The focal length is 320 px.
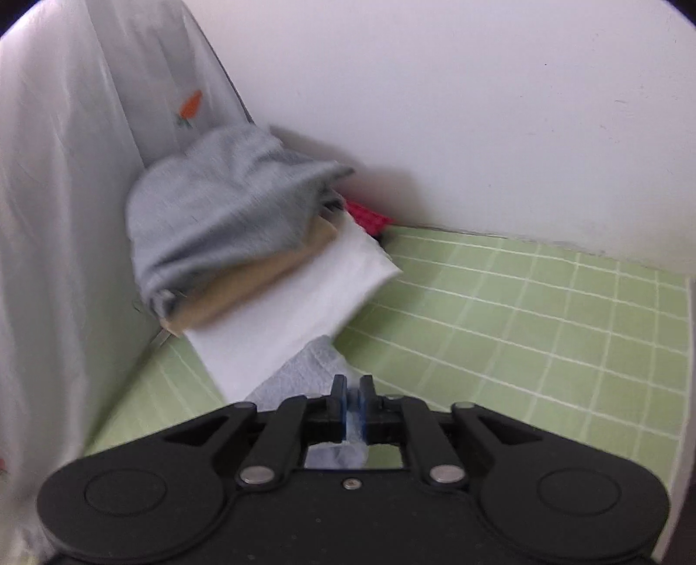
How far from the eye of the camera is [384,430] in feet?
0.294

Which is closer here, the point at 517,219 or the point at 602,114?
the point at 602,114

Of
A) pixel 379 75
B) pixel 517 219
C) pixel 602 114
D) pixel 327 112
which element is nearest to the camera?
pixel 602 114

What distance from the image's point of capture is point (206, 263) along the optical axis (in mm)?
234

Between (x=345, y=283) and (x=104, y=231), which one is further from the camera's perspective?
(x=104, y=231)

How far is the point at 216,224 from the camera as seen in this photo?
23.9cm

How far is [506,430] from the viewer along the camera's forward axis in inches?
2.82

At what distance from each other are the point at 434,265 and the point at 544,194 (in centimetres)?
14.5

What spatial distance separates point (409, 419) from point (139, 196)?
0.412 metres

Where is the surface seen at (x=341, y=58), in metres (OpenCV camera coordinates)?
(-0.014, -0.254, 0.268)

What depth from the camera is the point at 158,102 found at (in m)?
0.331

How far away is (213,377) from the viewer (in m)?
0.280

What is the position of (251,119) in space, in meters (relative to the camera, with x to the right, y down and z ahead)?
(-0.161, -0.284, 0.428)

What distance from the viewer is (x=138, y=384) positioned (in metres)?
0.434

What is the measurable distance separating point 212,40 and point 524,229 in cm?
49.2

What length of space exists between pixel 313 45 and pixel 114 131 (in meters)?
0.284

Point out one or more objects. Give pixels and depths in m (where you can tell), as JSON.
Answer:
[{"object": "grey hoodie sleeve", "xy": [305, 369]}, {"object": "mat", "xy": [522, 330], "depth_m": 0.249}, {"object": "carrot-print sheet", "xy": [65, 217]}, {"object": "white wall", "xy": [435, 108], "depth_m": 0.261}]

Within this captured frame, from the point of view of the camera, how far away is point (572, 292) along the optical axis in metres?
0.248
